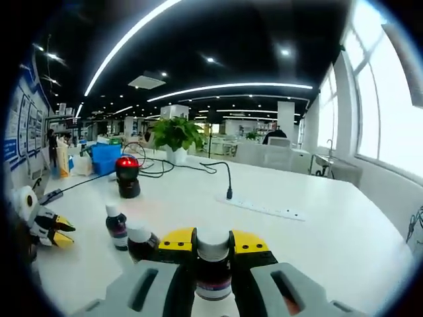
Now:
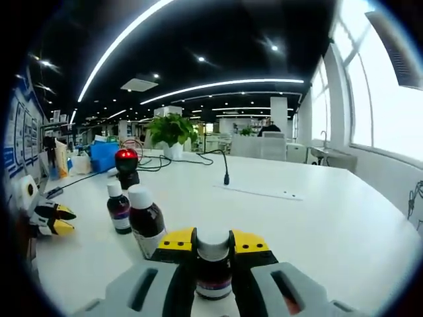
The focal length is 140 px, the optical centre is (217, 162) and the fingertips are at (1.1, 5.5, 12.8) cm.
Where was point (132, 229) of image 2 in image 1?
[128, 248]
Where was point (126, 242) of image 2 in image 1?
[123, 260]
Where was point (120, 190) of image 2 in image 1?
[119, 208]
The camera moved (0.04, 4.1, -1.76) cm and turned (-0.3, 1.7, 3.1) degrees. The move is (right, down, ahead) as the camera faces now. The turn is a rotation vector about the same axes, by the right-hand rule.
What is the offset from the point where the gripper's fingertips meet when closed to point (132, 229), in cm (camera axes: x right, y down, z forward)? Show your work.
Same point in image 1: (128, 248)
Lens distortion: too large to triangulate
Depth by eye ≈ 14.0 cm
Right of the camera ≈ -11.0 cm
Down from the camera ≈ 8.6 cm
Offset = (right, down, depth) − fingertips = (-11.0, 8.6, 14.0) − (1.1, 5.5, 12.8) = (-12.1, 3.1, 1.2) cm
Between the fingers? no
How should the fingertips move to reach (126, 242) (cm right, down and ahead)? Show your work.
Same point in image 1: (123, 260)
Lens distortion: too large to triangulate
Depth by eye ≈ 18.0 cm
Right of the camera ≈ -16.4 cm
Down from the camera ≈ 14.3 cm
Offset = (right, down, depth) − fingertips = (-16.4, 14.3, 18.0) − (1.1, 5.5, 12.8) = (-17.5, 8.8, 5.2) cm
Between the fingers? no
